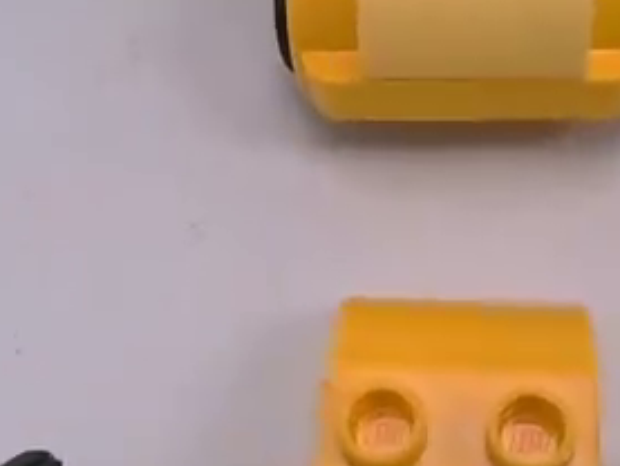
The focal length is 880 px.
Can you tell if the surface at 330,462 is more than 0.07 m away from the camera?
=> Yes
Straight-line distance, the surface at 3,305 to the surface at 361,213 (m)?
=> ~0.056 m
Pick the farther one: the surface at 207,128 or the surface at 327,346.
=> My answer is the surface at 207,128.
